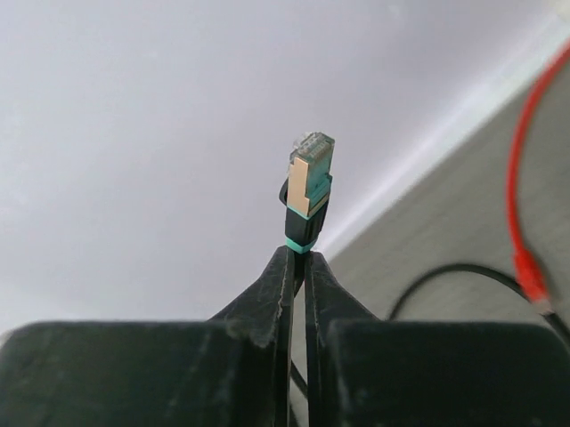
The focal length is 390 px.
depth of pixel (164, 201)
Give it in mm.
Looks like 354 millimeters.
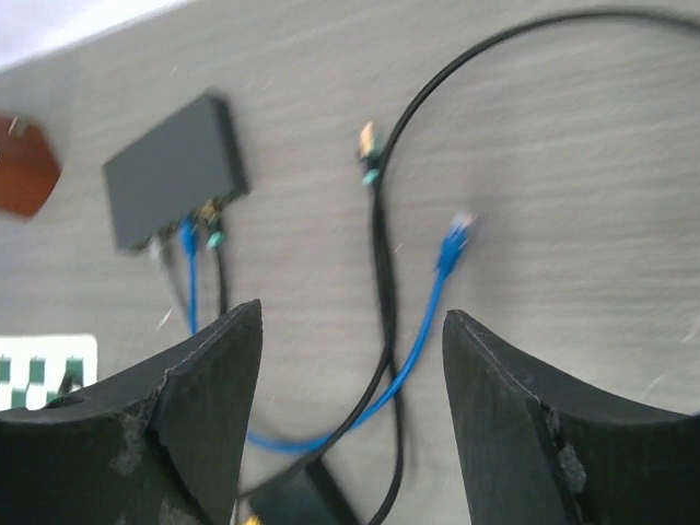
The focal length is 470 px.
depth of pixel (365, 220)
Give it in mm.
Looks like 372 millimeters.
